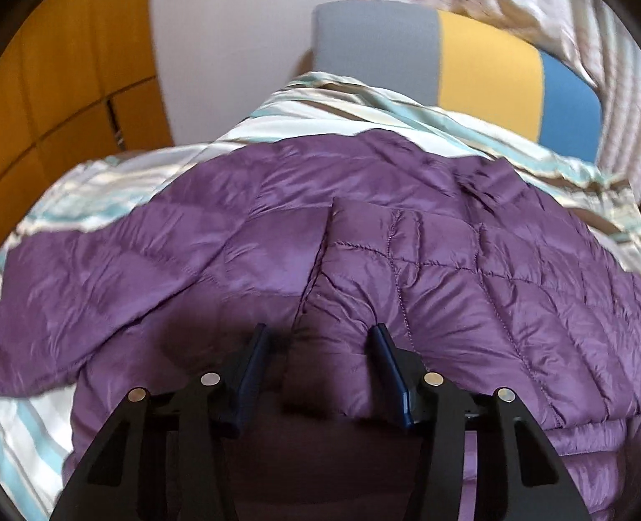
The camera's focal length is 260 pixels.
What's the distance to the surface at (255,203) from the camera position?
Options: 16.4 centimeters | 9.8 centimeters
16.4 centimeters
Which object has the greater depth, the surface at (340,145) or the surface at (259,211)?
Options: the surface at (259,211) | the surface at (340,145)
the surface at (340,145)
Between the surface at (302,336) and the surface at (399,407), which is nearer the lens?
Options: the surface at (302,336) | the surface at (399,407)
the surface at (399,407)
Taking depth into account, what's the distance between the surface at (399,407) and the surface at (259,211)?
Options: 13.8 centimeters | 3.1 centimeters | 6.5 centimeters
13.8 centimeters
Is the separation between the surface at (189,286) and the camera under 7 centimeters?
Options: Yes | No
No
distance the surface at (340,145) and the surface at (255,203)
Options: 24.5 centimeters | 15.1 centimeters | 39.7 centimeters | 9.3 centimeters
9.3 centimeters
what's the real distance the surface at (302,336) to the surface at (245,397)
Options: 1.9 centimeters | 8.7 centimeters | 0.9 centimeters | 4.1 centimeters
4.1 centimeters
Camera distance of the surface at (245,397)?
Options: 4.3 centimeters | 7.3 centimeters
7.3 centimeters
